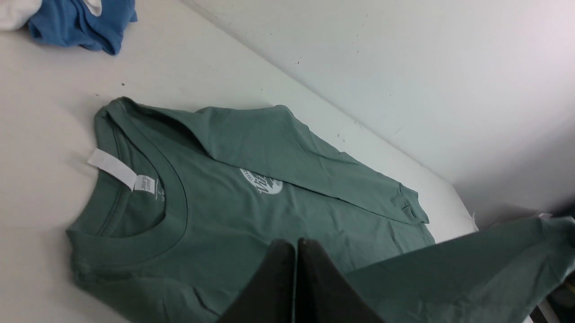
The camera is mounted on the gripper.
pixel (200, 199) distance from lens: 16.9 inches.
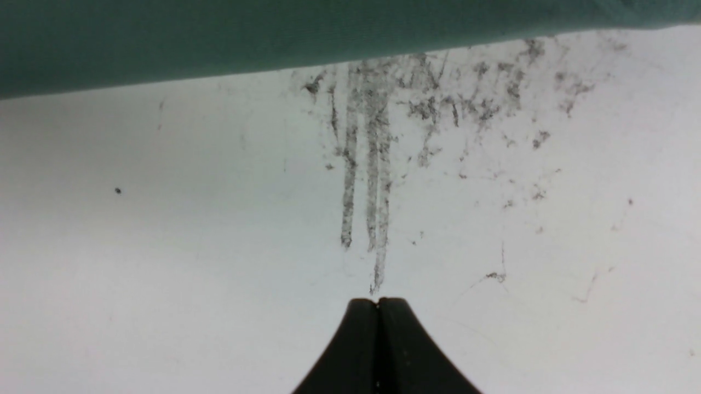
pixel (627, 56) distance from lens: 6.4 inches.
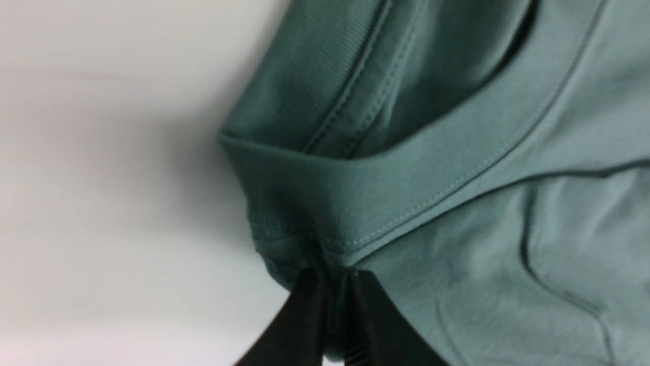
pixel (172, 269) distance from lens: 4.5 inches.
